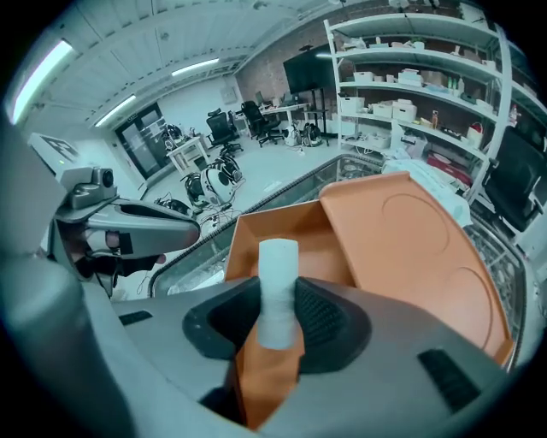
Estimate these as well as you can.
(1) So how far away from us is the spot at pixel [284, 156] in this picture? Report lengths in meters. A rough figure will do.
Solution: 2.14 m
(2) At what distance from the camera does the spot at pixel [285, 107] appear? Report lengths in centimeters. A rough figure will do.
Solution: 226 cm
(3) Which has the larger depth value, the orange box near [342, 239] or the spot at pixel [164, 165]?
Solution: the spot at pixel [164, 165]
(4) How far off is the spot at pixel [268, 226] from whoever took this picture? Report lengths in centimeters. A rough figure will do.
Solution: 19 cm
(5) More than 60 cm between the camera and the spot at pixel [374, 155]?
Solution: yep
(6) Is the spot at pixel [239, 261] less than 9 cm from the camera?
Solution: nope
